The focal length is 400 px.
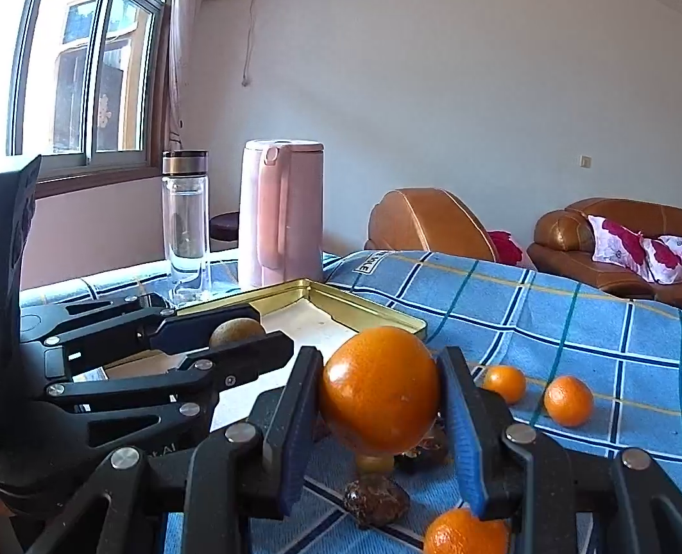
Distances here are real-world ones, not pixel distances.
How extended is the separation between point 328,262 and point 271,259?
215mm

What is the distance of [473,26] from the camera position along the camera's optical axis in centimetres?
221.2

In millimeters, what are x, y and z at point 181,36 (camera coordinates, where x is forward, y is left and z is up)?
(1879, 985, 1395)

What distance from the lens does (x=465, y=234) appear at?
139.4cm

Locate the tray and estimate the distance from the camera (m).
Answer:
(373,312), 0.436 m

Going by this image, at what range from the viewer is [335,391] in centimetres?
10.1

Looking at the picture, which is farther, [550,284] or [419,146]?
[419,146]

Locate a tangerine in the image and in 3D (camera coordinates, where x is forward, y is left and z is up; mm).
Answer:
(464,546), at (155, -57, -135)

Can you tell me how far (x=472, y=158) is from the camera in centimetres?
250.3

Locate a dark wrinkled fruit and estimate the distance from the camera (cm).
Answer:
(375, 501), 20.0 cm

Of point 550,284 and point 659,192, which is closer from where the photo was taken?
point 550,284

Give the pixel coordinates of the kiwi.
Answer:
[238, 329]

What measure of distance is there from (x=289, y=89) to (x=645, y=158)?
2.846m

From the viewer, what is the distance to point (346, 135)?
8.164 feet

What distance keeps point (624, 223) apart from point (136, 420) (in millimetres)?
3041

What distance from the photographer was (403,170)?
8.357 ft

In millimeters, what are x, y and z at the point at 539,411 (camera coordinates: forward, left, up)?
(312, -178, -126)

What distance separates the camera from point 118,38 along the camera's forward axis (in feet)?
5.415

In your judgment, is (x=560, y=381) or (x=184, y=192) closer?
(x=560, y=381)

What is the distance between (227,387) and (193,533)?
106 mm

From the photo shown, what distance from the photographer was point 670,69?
7.037ft
